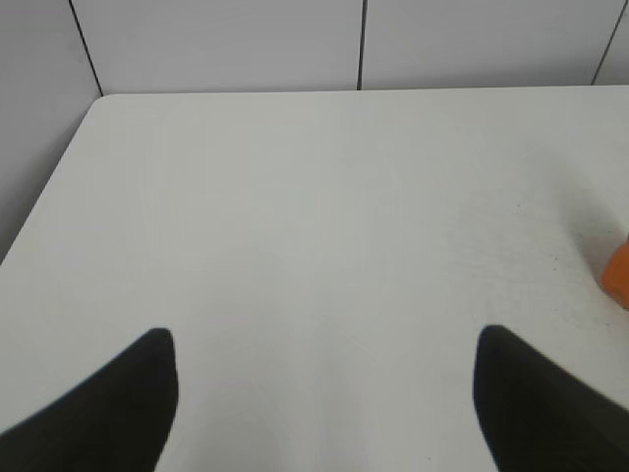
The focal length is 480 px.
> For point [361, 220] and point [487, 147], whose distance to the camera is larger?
My answer is point [487, 147].
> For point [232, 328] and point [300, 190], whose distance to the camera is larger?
My answer is point [300, 190].
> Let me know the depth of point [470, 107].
It's roughly 64.8 cm from the lens.
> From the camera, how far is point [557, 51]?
The camera is 66.4 cm from point [557, 51].
